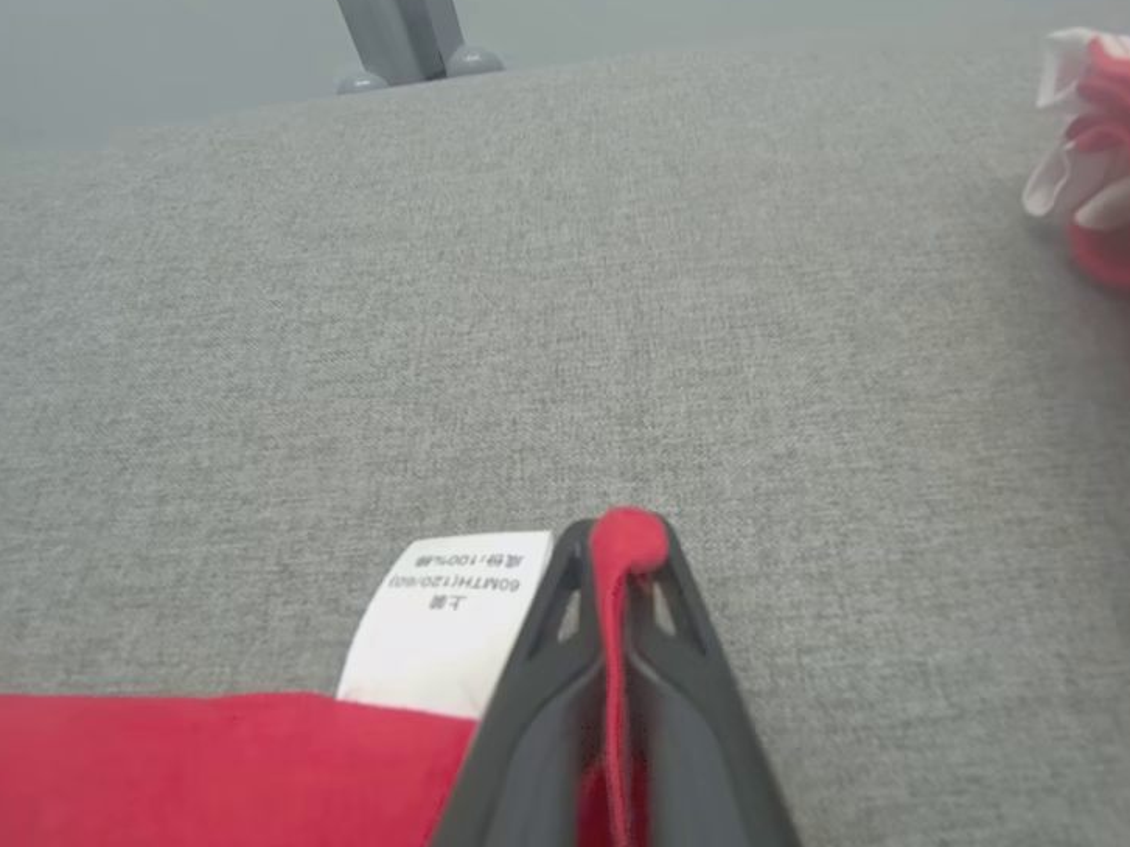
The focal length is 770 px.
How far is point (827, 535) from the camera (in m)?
0.122
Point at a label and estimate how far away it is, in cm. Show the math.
Location: (451, 603)
Opposite edges: (405, 708), (479, 535)
Span in pixels = sqrt((479 - 405)^2 + (708 - 535)^2) = 188 px
True span: about 2.9 cm
Depth = focal length * true span / span in pixels = 770 * 2.9 / 188 = 11.9 cm
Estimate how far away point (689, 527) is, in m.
0.125
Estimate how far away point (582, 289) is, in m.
0.167
